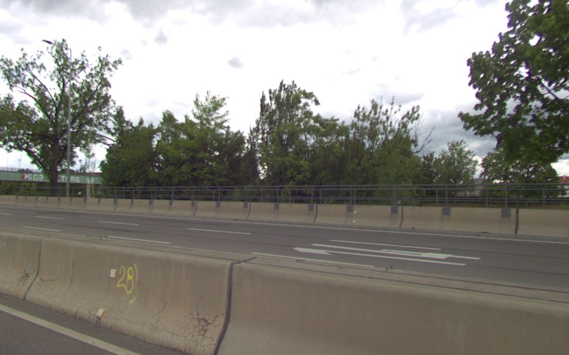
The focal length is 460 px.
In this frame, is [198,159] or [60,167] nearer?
[198,159]

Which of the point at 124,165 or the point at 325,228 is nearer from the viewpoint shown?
the point at 325,228

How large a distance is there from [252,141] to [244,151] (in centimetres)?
406

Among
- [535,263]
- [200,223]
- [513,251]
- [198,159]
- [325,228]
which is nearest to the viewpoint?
[535,263]

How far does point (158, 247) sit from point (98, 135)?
1592 inches

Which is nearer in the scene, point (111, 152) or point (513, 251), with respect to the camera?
point (513, 251)

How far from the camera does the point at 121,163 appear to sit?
31414 millimetres

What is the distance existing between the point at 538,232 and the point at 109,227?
14957mm

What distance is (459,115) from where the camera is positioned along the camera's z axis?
810 inches

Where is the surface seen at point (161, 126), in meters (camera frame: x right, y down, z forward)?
(-9.10, -3.66, 33.06)

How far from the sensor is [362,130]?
24.7 metres

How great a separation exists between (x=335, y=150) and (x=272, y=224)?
5.81 m

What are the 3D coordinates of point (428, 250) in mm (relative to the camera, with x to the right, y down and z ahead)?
(3408, 1691, 11193)

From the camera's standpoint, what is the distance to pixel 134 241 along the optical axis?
12.9m

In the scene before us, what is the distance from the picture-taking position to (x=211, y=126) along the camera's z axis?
90.6 feet

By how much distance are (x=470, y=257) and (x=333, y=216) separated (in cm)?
801

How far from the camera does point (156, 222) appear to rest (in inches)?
782

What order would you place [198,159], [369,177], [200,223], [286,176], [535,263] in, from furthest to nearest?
[198,159], [286,176], [369,177], [200,223], [535,263]

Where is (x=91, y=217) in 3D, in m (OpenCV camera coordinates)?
(-10.26, 2.07, 23.51)

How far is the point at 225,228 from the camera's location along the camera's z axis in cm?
1703

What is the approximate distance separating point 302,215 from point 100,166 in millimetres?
22628

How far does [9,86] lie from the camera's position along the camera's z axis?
44756 millimetres

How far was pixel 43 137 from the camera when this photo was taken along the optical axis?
144 feet
